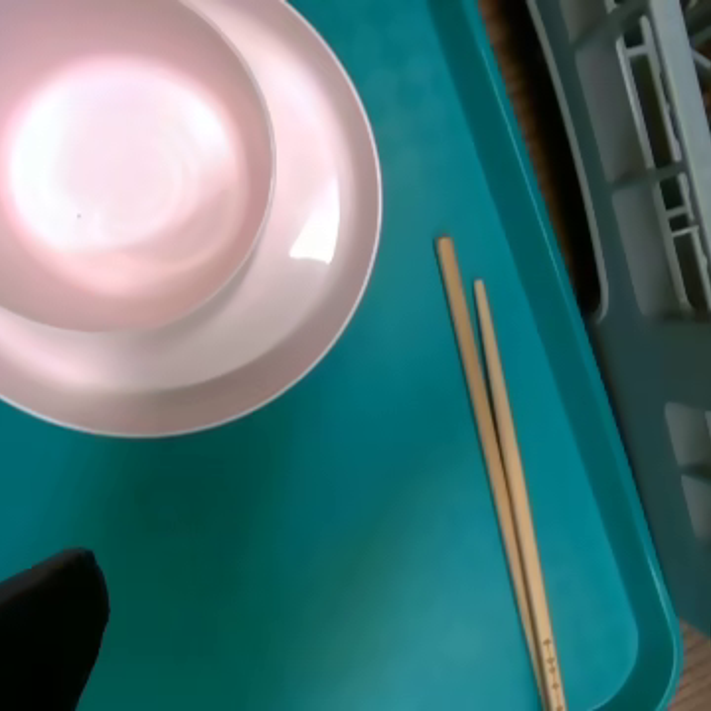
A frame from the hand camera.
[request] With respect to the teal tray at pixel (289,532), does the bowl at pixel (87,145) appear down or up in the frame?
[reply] Up
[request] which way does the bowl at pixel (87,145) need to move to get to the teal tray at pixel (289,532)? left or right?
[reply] Right
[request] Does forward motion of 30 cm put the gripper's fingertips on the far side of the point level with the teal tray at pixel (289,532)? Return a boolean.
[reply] True
